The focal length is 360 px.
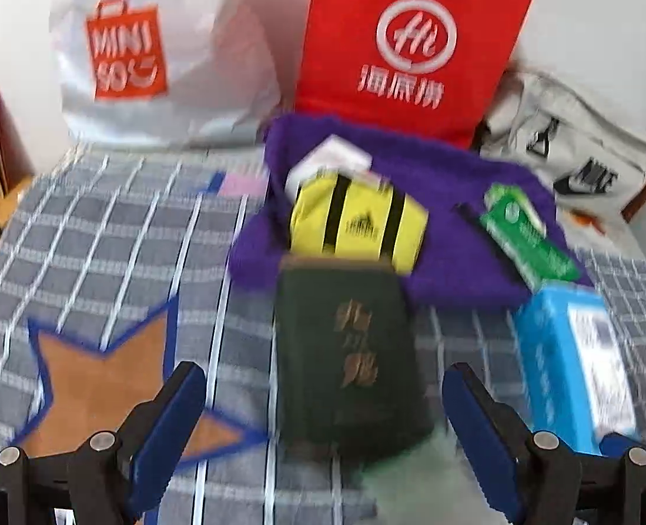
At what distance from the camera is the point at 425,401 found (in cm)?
18.2

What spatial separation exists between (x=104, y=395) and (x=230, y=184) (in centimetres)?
22.7

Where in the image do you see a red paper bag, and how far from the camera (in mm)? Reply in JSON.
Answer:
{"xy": [413, 34], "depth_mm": 313}

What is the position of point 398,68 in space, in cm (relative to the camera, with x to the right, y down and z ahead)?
(8.2, -21.1, 34.5)

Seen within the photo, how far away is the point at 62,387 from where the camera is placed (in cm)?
19.1

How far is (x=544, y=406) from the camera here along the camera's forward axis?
232 millimetres

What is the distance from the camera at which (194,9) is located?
0.223 meters

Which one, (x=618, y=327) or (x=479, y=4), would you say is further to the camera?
(x=618, y=327)

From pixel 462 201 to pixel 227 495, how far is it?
37.1 cm

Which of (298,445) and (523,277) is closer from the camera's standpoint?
(298,445)

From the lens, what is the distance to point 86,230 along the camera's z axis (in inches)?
10.79

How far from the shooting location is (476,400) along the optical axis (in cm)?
8.6

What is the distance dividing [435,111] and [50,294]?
17.09 inches

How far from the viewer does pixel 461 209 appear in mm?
381

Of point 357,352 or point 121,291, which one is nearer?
point 357,352

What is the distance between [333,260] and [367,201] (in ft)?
0.265

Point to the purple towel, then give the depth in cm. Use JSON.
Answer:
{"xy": [450, 216], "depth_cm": 37.1}

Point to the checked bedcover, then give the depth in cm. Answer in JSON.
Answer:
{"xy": [95, 239], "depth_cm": 27.2}

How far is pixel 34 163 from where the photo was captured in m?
0.527

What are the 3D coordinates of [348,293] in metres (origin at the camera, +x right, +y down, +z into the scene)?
(0.015, 0.018, 0.215)

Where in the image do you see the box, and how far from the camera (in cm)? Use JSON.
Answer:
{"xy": [348, 357], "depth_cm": 18.9}
